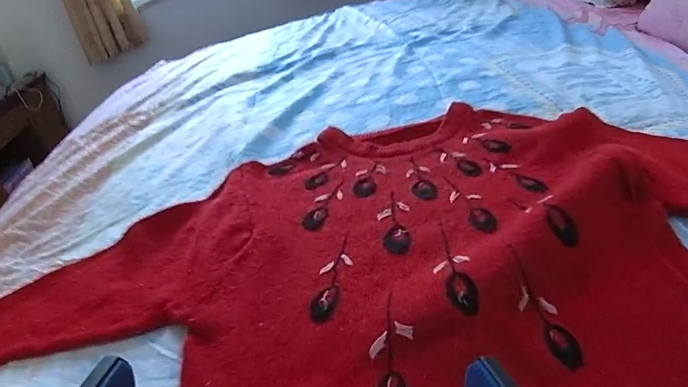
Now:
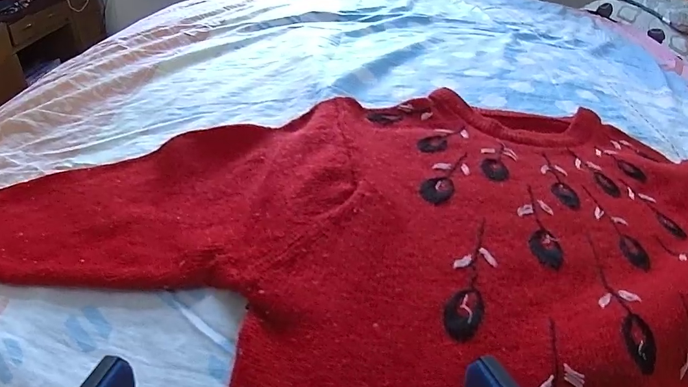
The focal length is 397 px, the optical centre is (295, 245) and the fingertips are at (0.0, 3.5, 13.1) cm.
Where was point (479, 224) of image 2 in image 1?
[343, 237]
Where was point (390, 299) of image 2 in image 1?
[273, 305]
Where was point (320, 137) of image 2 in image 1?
[230, 201]
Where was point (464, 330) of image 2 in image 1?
[322, 314]
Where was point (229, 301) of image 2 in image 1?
[178, 331]
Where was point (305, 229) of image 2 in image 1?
[217, 273]
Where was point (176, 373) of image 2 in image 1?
[151, 382]
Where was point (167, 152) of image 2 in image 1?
[129, 238]
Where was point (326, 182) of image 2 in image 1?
[232, 235]
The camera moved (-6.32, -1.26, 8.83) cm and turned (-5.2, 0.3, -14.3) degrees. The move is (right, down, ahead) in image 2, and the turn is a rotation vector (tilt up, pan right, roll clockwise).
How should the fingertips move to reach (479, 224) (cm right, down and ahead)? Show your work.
Match in image 1: (343, 237)
Lens distortion: too large to triangulate
Estimated depth ≈ 19.9 cm
Right of the camera ≈ 10.0 cm
Down from the camera ≈ -1.1 cm
From the fingertips = (right, down, depth) − fingertips = (10.0, -1.1, 19.9) − (0.0, 3.5, 13.1) = (10.0, -4.6, 6.8) cm
Between the fingers? no
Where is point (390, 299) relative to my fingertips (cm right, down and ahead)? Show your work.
Match in image 1: (273, 305)
Lens distortion: small
Without the rotation = (273, 305) rotated by (5.2, -0.3, 14.3) degrees = (262, 261)
Disparity in x = 262 − 390 = -128 px
Pixels from centre = 262 − 295 = -33 px
Depth = (focal length × move right − pixels from centre × move ahead) / disparity = (397 × (-6.32) − (-33) × 8.83) / (-128) = (-2509.04 − (-291.39)) / (-128) = -2217.65 / (-128) = 17.3 cm
Right of the camera = (x − centre x) × depth / focal length = (390 − 295) × 17.3 / 397 = 4.1 cm
Down from the camera = (y − centre y) × depth / focal length = (299 − 245) × 17.3 / 397 = 2.4 cm
From the fingertips = (right, down, depth) − fingertips = (4.1, 2.4, 17.3) − (0.0, 3.5, 13.1) = (4.1, -1.1, 4.2) cm
Between the fingers? no
